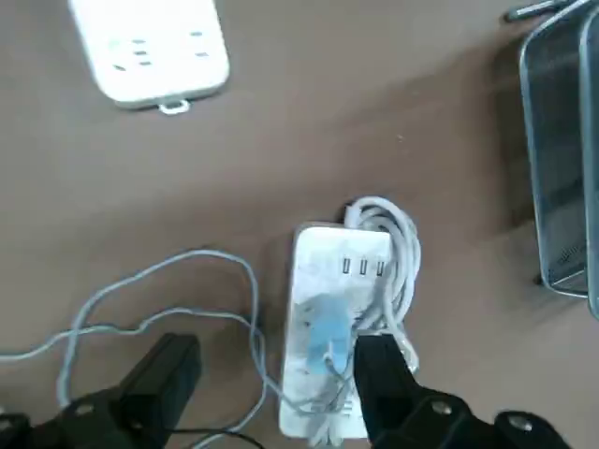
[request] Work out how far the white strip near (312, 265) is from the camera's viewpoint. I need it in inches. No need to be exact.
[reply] Roughly 11 inches from the viewpoint.
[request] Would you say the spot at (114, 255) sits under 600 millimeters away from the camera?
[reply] yes
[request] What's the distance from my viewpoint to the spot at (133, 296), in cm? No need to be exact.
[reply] Roughly 27 centimeters.
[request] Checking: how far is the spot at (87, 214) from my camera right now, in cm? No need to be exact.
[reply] It's 25 centimeters away.
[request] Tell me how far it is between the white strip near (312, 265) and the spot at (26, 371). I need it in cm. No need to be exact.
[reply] 22 centimeters
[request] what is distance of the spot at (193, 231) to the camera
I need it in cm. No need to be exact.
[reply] The depth is 27 centimeters.
